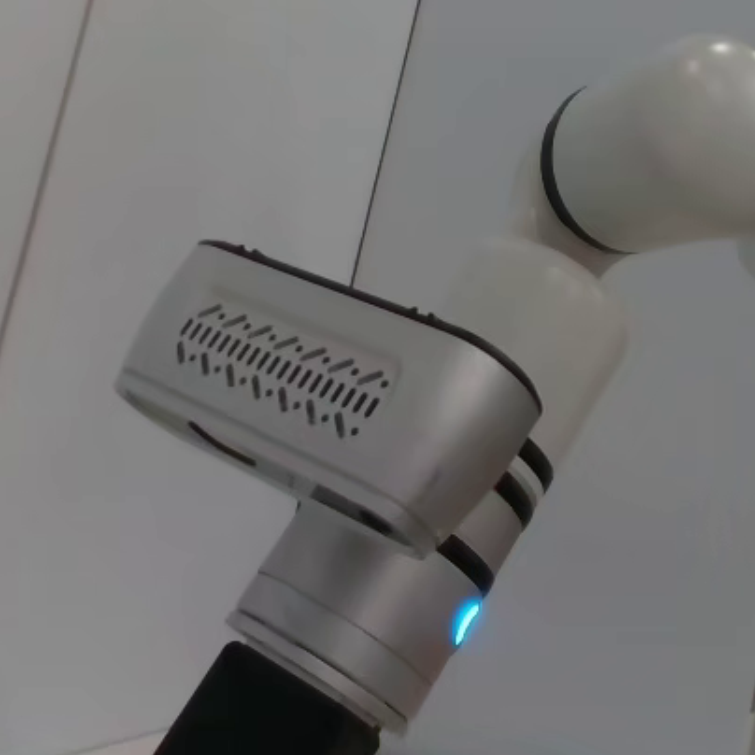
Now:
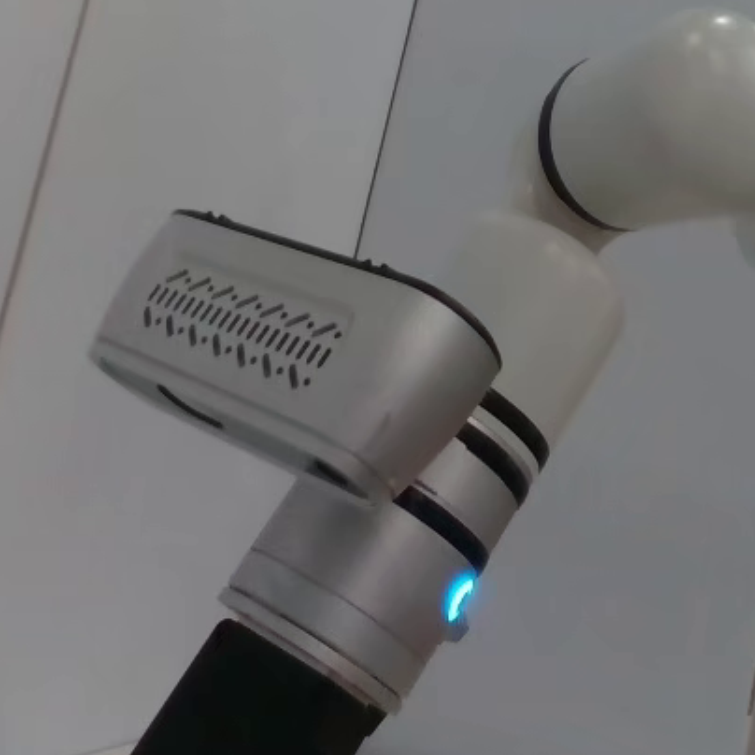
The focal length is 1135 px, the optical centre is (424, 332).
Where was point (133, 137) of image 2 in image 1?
[137, 140]
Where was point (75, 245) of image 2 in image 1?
[79, 248]
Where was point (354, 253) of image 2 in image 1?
[356, 261]
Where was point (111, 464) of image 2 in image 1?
[114, 466]
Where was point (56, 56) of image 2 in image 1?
[61, 60]
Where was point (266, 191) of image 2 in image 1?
[269, 193]
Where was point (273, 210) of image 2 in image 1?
[276, 211]
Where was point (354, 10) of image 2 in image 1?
[356, 12]
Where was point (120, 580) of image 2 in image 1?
[123, 581]
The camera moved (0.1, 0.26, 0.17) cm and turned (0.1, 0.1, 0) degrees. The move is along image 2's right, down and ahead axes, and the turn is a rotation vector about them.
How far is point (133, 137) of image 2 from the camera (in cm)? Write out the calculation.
Same point in image 1: (137, 140)
Lens distortion: small
Without the rotation = (137, 140) rotated by (-0.1, -0.1, 0) degrees = (135, 142)
Disparity in y = 142 - 137 = 5 px, too small to triangulate
Depth ~ 67.5 cm
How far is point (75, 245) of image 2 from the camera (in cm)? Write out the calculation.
Same point in image 1: (79, 248)
Lens distortion: small
Without the rotation = (79, 248) rotated by (-0.1, -0.1, 0) degrees = (77, 250)
Disparity in y = 250 - 245 = 5 px, too small to triangulate
Depth ~ 64.3 cm
